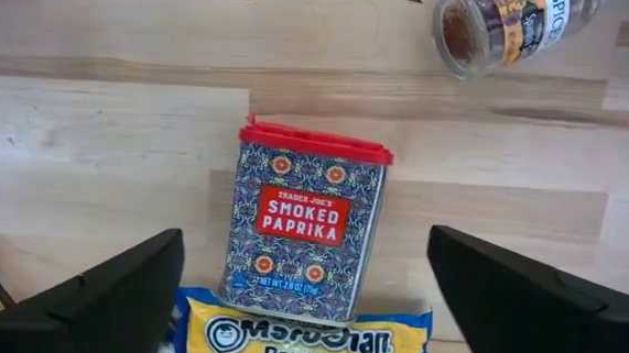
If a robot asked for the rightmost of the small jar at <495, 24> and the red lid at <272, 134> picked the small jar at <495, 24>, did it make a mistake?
no
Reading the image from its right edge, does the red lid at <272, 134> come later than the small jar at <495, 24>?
yes
